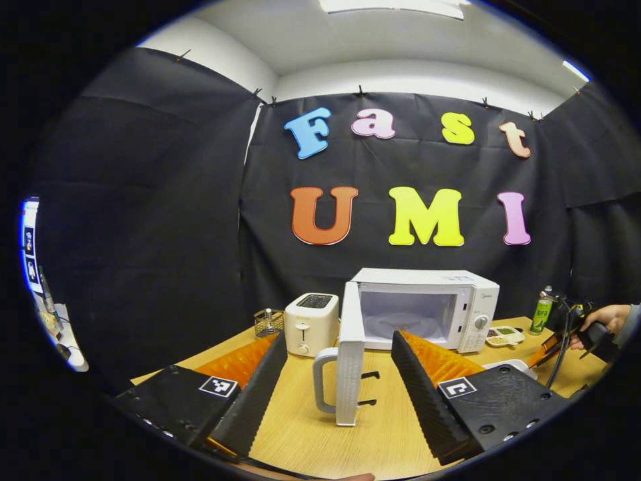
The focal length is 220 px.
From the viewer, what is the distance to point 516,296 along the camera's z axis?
0.678m

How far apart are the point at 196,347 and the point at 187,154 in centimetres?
100.3

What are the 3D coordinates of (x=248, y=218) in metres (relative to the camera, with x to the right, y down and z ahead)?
(-0.362, -0.127, 1.027)

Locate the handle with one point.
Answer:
[321,381]

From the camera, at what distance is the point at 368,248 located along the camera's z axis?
3.101 feet

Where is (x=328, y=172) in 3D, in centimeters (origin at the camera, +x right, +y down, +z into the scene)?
(3.3, -39.3, 103.0)

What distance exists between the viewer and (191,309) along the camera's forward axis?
0.792m

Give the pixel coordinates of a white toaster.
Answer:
[311, 324]

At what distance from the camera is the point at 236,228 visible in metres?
1.025

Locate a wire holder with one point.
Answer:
[266,323]

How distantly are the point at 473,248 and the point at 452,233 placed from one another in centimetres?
13.1

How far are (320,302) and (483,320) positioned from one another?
0.481 metres

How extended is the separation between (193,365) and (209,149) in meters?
1.004

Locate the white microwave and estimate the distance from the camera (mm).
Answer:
(422,304), 609 mm

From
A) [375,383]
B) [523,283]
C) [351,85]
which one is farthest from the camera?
[351,85]

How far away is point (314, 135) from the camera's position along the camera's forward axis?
3.486 ft

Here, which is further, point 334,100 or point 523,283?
point 334,100

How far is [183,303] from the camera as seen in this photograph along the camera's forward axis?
2.518ft

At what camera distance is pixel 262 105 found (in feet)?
3.711

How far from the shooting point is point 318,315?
0.525 meters

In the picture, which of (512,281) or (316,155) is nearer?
(512,281)
